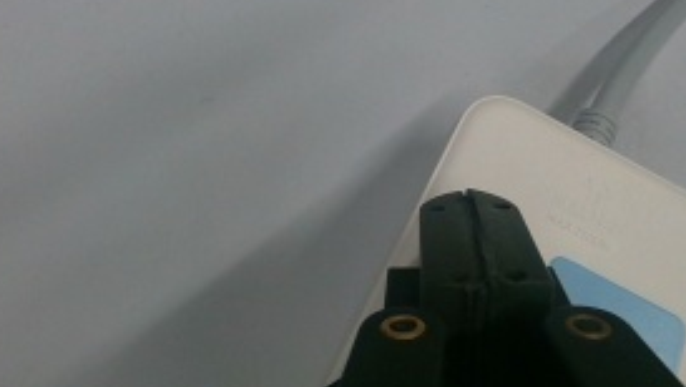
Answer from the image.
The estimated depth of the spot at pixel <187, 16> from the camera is 16.1 centimetres.
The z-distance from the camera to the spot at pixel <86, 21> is 15.6 centimetres.
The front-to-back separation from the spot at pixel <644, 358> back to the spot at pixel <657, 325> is 4.9 centimetres.
